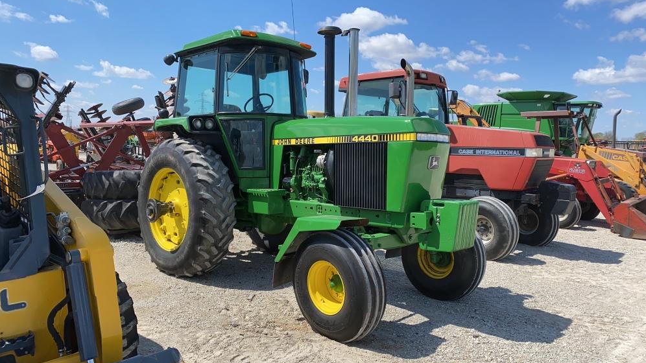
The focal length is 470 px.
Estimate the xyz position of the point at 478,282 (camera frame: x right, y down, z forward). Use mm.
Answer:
(1441, 932, 4323)

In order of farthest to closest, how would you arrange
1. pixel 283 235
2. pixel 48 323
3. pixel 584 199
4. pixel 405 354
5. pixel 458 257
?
1. pixel 584 199
2. pixel 283 235
3. pixel 458 257
4. pixel 405 354
5. pixel 48 323

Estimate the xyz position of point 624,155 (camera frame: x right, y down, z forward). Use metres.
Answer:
(5.99, -0.51, 9.29)

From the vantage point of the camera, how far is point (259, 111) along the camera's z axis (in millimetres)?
4950

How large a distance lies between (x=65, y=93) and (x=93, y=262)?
86cm

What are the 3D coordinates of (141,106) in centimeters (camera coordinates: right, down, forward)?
(-301, -124, 772)

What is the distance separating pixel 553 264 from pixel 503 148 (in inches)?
67.3

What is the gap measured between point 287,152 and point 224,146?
69 centimetres

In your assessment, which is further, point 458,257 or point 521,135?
point 521,135

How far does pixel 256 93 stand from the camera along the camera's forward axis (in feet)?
16.3

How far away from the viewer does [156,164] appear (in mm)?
5168

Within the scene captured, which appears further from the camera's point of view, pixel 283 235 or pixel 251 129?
pixel 283 235

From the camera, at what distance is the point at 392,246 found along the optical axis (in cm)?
393

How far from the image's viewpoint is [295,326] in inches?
149

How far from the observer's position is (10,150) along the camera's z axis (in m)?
2.48

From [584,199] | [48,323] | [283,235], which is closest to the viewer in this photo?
[48,323]

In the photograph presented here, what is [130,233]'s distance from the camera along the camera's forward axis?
6746mm

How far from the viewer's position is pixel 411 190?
3917mm

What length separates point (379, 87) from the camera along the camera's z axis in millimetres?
7559

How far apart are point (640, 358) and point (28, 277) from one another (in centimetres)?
404

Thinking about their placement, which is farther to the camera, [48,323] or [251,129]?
[251,129]

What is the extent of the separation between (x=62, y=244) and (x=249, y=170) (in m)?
2.64

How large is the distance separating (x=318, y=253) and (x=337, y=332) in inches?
23.5
